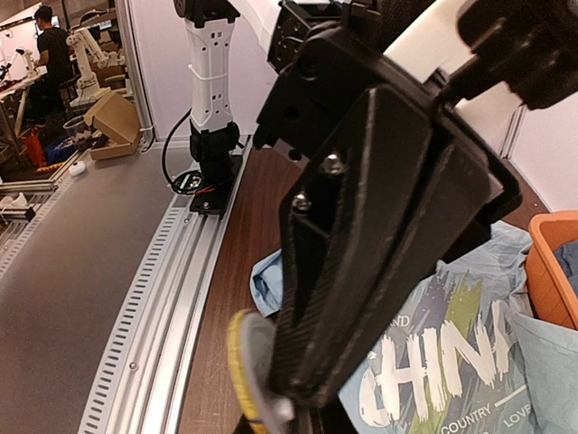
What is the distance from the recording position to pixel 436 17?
76 millimetres

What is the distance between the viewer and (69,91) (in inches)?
99.10

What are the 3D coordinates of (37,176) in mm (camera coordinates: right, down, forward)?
(-2272, -337, 2051)

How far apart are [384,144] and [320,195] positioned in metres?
0.03

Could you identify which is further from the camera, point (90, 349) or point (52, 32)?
point (52, 32)

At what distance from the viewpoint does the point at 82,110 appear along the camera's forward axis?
104.0 cm

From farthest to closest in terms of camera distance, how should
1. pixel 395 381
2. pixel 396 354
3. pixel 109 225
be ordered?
1. pixel 109 225
2. pixel 396 354
3. pixel 395 381

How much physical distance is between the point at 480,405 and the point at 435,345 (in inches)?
3.95

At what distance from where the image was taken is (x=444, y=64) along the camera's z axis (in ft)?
0.29

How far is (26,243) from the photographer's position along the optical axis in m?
0.48

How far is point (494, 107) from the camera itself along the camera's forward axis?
3.44 inches

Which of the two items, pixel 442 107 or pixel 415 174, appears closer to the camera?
pixel 415 174

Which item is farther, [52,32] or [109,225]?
[52,32]

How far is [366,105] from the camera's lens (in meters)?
0.07

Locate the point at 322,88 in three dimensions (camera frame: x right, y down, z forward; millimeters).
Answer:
(9, -39, 88)

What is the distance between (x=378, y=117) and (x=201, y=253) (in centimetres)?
44.2

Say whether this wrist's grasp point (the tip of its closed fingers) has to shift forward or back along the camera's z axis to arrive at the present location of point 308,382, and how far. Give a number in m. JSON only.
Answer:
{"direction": "back", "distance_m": 0.037}

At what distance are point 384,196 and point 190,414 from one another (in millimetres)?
344

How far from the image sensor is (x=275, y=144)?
0.13 metres

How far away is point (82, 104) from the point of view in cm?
102.3

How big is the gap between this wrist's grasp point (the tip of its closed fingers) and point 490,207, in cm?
9.6

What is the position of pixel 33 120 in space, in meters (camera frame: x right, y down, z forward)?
(-2.806, -1.016, 2.379)

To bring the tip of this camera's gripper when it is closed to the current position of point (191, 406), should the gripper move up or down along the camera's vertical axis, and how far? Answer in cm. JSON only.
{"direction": "down", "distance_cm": 16.5}

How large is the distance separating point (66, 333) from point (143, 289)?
0.477ft

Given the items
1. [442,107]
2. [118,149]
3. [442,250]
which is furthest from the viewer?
[118,149]

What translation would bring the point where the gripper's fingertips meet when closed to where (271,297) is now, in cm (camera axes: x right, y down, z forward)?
(-3.1, 5.4, 30.5)

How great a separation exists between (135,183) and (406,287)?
688 mm
